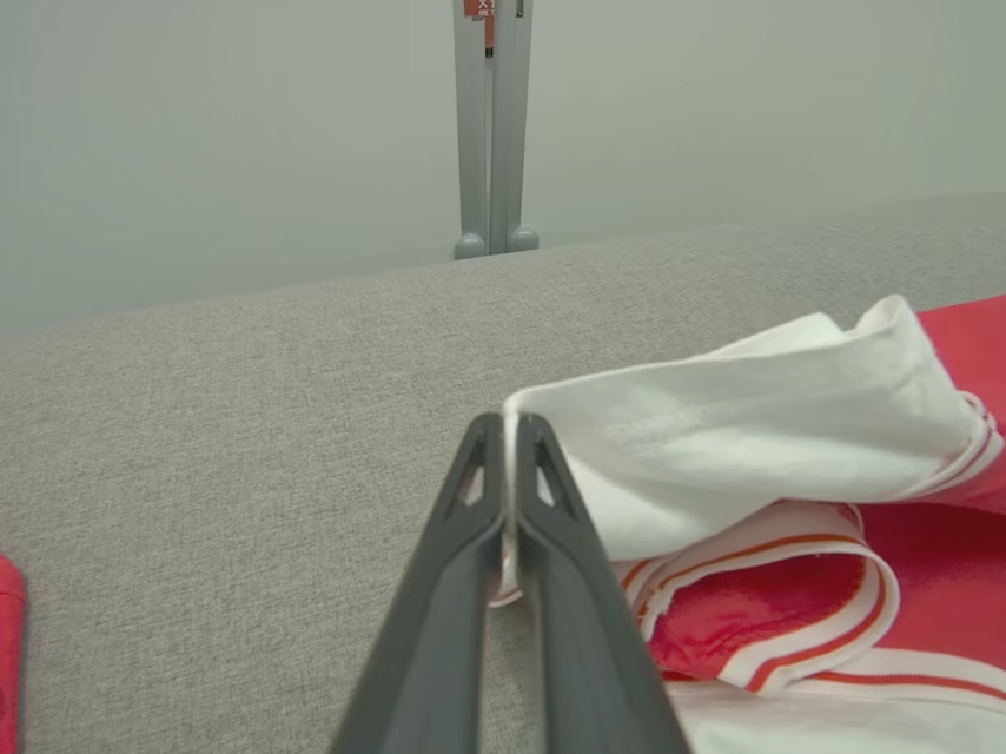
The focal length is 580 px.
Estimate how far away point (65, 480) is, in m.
0.253
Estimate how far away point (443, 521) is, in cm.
8.2
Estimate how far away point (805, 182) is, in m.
0.800
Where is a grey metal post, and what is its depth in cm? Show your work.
Location: (503, 126)
Opposite edges: (458, 128), (526, 128)
Size in the image = 526 - 458 = 68 px
True size ≈ 7.7 cm
Distance from the camera = focal length * true size / size in the image = 580 * 7.7 / 68 = 65.7 cm
